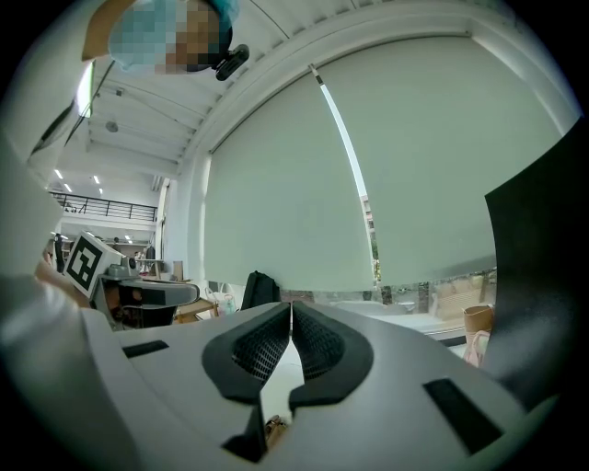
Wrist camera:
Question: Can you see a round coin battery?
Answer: No

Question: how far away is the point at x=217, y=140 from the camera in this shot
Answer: 1555 mm

